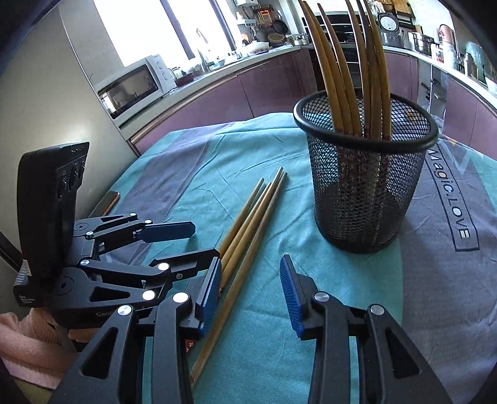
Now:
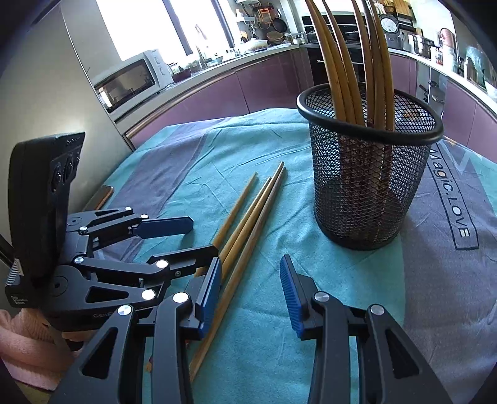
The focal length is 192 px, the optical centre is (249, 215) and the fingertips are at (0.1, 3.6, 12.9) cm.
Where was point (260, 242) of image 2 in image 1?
[262, 246]
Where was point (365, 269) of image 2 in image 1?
[364, 271]
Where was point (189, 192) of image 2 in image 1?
[194, 198]
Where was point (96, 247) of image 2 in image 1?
[102, 251]
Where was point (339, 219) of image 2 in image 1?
[337, 223]
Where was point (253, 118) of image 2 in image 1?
[256, 124]
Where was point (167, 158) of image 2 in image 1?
[172, 164]
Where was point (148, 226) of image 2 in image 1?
[151, 231]
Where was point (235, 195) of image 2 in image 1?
[238, 200]
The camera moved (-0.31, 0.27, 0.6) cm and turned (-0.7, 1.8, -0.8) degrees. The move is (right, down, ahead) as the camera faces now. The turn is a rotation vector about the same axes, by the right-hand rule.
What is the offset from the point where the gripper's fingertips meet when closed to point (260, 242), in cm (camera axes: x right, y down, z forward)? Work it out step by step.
Match in image 1: (262, 246)
Lens distortion: small
With the camera's turn undone = (262, 246) rotated by (0.7, -1.8, 0.8) degrees = (256, 244)
Disparity in x = 256 - 260 = -4 px, too small to triangulate
Depth by eye ≈ 15.3 cm
Right of the camera = (x - centre x) · depth / focal length = (260 - 249) · 15.3 / 192 = 0.9 cm
Down from the camera = (y - centre y) · depth / focal length = (242 - 215) · 15.3 / 192 = 2.2 cm
From the fingertips = (right, down, depth) - fingertips = (0.9, 2.2, 15.3) - (0.1, 3.6, 12.9) = (0.8, -1.4, 2.4) cm
Between the fingers? no
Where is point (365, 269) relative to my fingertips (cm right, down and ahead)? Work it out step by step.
Match in image 1: (364, 271)
Lens distortion: too large to triangulate
Depth by eye ≈ 11.3 cm
Right of the camera ≈ 8.1 cm
Down from the camera ≈ 3.8 cm
From the fingertips = (right, down, depth) - fingertips = (8.1, 3.8, 11.3) - (0.1, 3.6, 12.9) = (8.0, 0.2, -1.6) cm
Between the fingers? no
